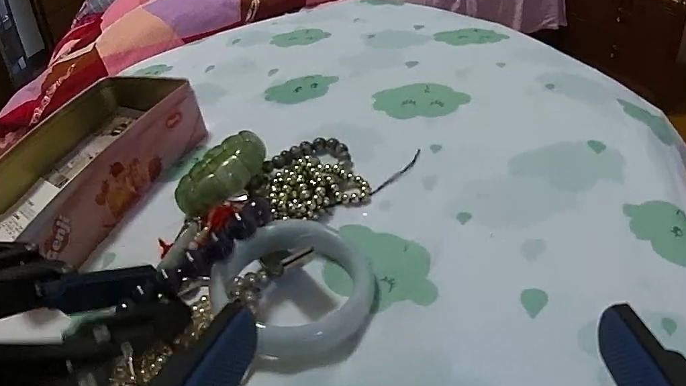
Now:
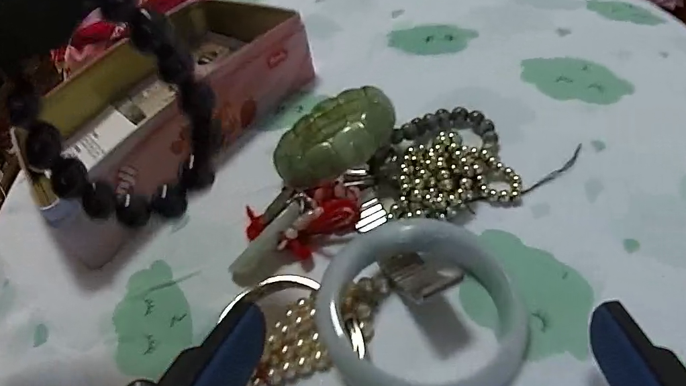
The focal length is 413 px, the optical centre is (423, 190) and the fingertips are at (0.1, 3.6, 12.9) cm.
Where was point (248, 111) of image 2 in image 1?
[154, 167]
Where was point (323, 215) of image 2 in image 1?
[211, 228]
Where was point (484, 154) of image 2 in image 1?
[335, 168]
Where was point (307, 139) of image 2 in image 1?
[200, 178]
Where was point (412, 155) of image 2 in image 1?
[279, 177]
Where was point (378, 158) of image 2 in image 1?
[253, 184]
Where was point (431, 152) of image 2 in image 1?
[292, 172]
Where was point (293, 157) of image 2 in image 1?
[188, 190]
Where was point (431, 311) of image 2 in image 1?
[302, 290]
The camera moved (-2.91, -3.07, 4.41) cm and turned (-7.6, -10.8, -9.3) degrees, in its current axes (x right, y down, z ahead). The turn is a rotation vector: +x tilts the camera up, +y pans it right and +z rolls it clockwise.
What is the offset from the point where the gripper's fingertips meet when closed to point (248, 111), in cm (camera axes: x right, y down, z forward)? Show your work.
In image 1: (154, 167)
Lens distortion: too large to triangulate
Depth by eye: about 22.8 cm
Right of the camera: about -10.5 cm
Down from the camera: about -4.7 cm
Offset = (right, down, depth) - fingertips = (-10.5, -4.7, 22.8) - (0.1, 3.6, 12.9) = (-10.6, -8.3, 9.9) cm
Is that point where the fingertips would close? no
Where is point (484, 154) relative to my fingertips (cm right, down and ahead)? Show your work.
In image 1: (335, 168)
Lens distortion: small
Corrected for the turn = (335, 168) rotated by (7.6, 10.8, 9.3) degrees = (422, 106)
Disparity in x = 422 - 484 = -62 px
Pixels from centre = 422 - 423 = -1 px
Depth = (focal length * move right - pixels from centre * move ahead) / disparity = (413 * (-2.91) - (-1) * 4.41) / (-62) = (-1201.83 - (-4.41)) / (-62) = -1197.42 / (-62) = 19.3 cm
Right of the camera = (x - centre x) * depth / focal length = (484 - 423) * 19.3 / 413 = 2.9 cm
Down from the camera = (y - centre y) * depth / focal length = (154 - 190) * 19.3 / 413 = -1.7 cm
Offset = (right, down, depth) - fingertips = (2.9, -1.7, 19.3) - (0.1, 3.6, 12.9) = (2.8, -5.3, 6.4) cm
Is that point where the fingertips would close? no
